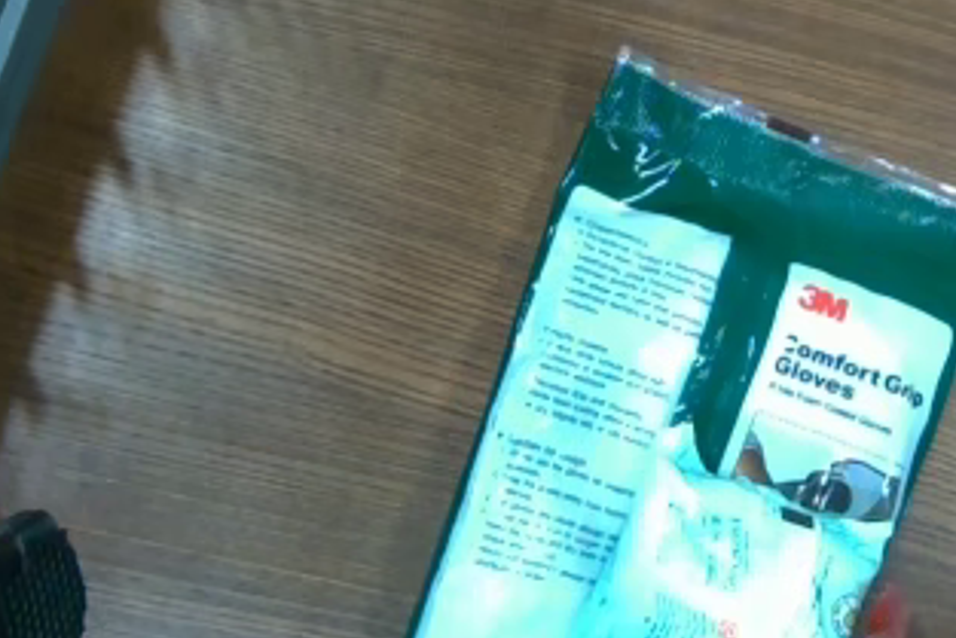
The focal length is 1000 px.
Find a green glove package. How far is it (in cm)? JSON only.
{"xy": [740, 325], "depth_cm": 30.0}
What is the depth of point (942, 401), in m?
0.314
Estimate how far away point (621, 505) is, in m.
0.287
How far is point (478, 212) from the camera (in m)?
0.310
